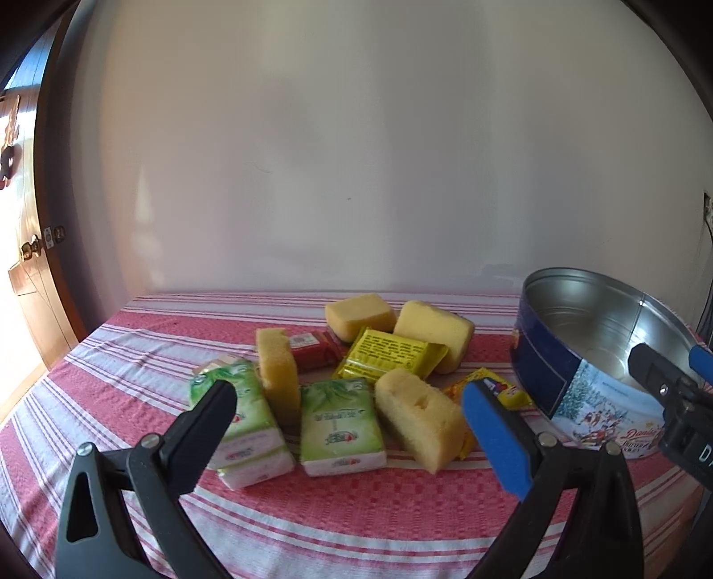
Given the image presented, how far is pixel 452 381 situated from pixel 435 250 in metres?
0.199

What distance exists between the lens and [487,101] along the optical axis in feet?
0.816

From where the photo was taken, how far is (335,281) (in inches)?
15.98

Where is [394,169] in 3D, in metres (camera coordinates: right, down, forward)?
(0.058, -0.175, 0.319)

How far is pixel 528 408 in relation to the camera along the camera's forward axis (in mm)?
180

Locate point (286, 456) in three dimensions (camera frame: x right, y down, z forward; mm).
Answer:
(-39, 93, 147)

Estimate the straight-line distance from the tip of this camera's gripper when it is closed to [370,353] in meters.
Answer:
0.095

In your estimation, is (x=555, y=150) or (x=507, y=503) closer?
(x=507, y=503)

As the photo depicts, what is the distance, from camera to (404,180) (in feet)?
1.061

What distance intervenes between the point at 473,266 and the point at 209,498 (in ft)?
1.308

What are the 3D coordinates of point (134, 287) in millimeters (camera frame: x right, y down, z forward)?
(-486, -41, 481)

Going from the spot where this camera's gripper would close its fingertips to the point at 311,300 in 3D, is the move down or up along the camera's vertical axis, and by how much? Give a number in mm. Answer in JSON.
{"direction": "up", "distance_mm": 41}

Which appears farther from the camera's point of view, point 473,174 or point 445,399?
point 473,174

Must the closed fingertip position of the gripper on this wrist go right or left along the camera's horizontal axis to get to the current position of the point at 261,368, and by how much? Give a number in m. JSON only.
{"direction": "left", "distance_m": 0.054}

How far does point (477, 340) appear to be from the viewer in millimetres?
274

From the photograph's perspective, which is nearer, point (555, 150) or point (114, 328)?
point (555, 150)

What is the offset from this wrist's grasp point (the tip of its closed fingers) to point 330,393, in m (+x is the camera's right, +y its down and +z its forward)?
(-0.013, 0.026, 0.054)

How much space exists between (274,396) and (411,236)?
0.916 ft

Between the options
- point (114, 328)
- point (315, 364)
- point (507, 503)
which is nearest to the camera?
point (507, 503)

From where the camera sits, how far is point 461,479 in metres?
0.141

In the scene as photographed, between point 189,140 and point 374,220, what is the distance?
0.329 m

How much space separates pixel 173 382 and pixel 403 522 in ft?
0.813

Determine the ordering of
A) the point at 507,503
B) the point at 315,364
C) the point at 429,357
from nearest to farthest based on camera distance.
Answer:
the point at 507,503
the point at 429,357
the point at 315,364

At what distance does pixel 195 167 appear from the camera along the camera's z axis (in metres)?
0.348

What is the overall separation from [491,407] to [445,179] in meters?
0.315

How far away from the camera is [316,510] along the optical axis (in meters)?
0.131

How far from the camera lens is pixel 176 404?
0.210 m
